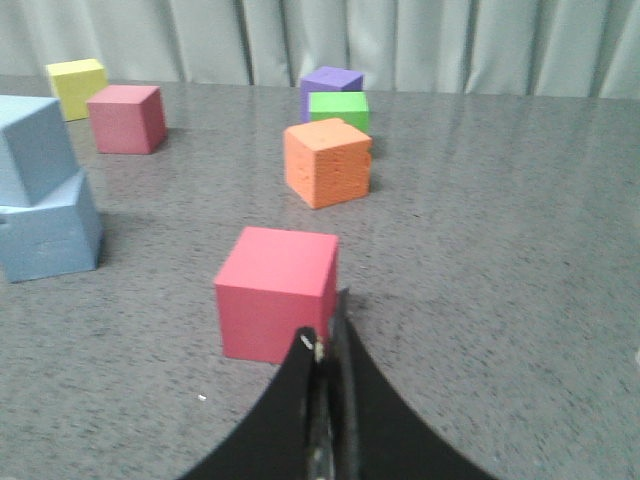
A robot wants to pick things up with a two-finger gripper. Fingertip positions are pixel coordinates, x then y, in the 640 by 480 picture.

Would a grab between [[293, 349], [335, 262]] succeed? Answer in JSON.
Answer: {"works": true}

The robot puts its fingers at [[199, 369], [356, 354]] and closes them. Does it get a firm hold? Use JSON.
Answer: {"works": false, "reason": "slips"}

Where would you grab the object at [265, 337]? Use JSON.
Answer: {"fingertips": [[208, 312], [346, 303]]}

